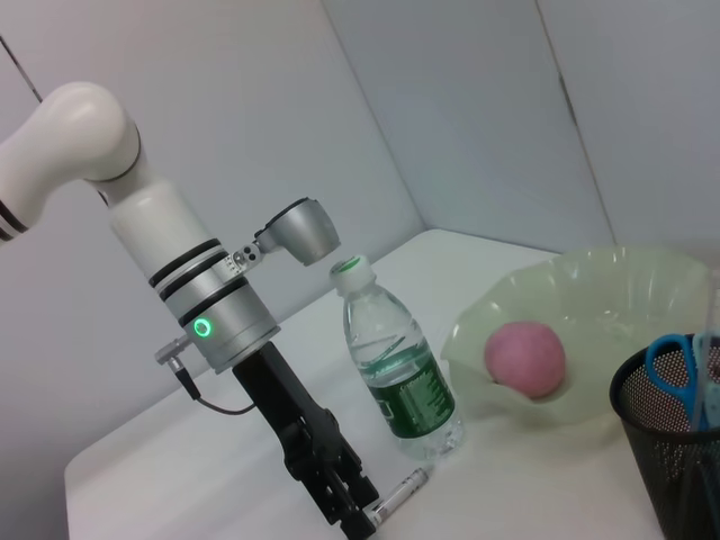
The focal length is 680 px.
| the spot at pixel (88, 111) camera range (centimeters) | 43.5 |
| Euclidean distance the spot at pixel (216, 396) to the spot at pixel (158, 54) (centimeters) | 42.3 |
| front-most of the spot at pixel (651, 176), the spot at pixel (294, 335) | spot at pixel (651, 176) |
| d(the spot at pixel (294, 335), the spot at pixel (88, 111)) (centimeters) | 50.2 |
